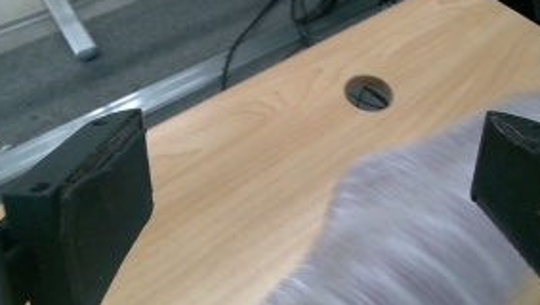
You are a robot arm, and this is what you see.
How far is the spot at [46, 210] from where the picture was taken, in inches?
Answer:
The depth is 2.6 in.
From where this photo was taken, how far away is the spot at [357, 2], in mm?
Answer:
1538 mm or so.
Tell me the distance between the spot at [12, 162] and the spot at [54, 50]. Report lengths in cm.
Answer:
My estimate is 43.6 cm.
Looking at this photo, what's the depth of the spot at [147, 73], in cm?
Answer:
The depth is 128.9 cm.
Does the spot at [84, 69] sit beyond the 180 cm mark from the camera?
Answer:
no
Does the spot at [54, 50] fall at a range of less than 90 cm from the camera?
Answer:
no
